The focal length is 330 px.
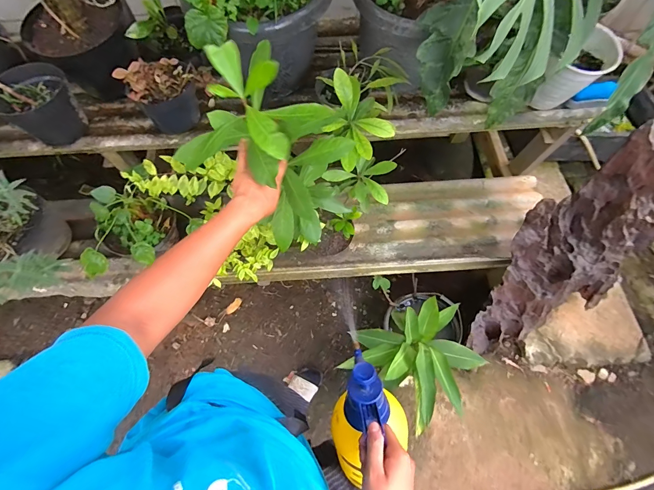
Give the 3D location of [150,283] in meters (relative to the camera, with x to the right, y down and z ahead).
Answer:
(-0.225, 0.049, 0.412)

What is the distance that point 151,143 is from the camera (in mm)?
929

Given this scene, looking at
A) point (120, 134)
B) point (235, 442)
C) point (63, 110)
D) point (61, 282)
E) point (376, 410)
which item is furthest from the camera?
point (61, 282)

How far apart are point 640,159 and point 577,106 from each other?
422 mm

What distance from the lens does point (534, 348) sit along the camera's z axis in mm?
1427

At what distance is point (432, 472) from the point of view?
51.96 inches

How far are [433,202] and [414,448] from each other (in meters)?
0.972

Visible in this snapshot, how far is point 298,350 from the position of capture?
1442mm

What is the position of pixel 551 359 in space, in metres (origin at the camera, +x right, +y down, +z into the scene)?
(0.939, 0.478, 1.416)

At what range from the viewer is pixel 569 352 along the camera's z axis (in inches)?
57.03

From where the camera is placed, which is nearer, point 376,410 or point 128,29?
point 376,410

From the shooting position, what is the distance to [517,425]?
1.375 metres

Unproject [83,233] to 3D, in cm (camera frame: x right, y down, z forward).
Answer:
(-90.0, -4.5, 118.5)

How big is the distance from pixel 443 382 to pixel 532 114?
85.4 cm

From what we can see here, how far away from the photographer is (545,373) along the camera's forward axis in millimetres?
1442

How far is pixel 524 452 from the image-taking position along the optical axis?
1331 millimetres

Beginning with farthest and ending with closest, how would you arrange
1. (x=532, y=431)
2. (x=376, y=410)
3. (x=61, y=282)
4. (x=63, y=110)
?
(x=532, y=431) → (x=61, y=282) → (x=63, y=110) → (x=376, y=410)

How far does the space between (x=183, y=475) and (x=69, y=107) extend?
1.006 m

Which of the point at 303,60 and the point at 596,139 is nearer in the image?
the point at 303,60

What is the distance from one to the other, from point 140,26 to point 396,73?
713mm

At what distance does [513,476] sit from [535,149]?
1229mm

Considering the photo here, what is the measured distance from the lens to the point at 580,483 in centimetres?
130.8

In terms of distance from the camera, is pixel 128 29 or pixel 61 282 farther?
pixel 61 282
